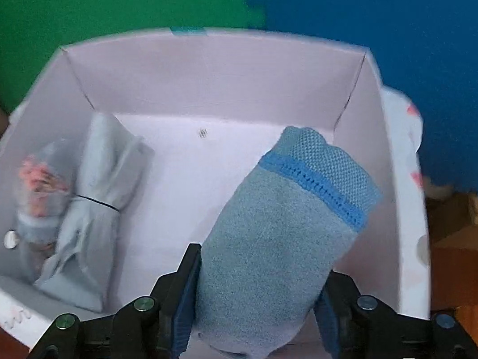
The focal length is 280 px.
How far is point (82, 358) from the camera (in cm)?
5.5
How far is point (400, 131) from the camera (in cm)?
30.2
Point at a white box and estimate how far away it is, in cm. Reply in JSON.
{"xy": [210, 64], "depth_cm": 23.3}
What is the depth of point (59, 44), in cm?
34.0
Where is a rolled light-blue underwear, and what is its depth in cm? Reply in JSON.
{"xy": [281, 234], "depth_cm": 8.8}
